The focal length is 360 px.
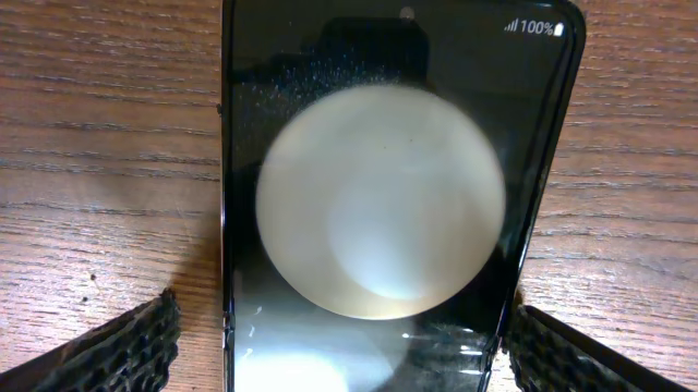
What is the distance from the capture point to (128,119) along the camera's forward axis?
3.27 inches

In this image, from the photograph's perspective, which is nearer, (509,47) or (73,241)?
(509,47)

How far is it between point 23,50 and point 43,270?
5.6cm

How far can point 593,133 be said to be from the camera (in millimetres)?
83

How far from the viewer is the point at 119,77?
0.081 metres

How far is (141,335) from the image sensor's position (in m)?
0.079

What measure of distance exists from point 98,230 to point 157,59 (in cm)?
4.7

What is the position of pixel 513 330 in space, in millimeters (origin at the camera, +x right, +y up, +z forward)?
(45, -37, 96)

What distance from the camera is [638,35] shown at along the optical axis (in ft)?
0.252

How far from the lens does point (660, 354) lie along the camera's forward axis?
0.101 meters

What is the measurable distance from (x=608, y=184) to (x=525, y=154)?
2.6cm

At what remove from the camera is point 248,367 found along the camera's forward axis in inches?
3.78

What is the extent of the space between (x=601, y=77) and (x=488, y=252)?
47 millimetres

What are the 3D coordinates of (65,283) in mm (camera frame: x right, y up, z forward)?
(-77, -24, 95)

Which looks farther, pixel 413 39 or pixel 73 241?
pixel 73 241

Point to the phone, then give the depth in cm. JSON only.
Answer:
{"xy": [381, 206], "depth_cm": 8.0}

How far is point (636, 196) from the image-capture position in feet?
0.286
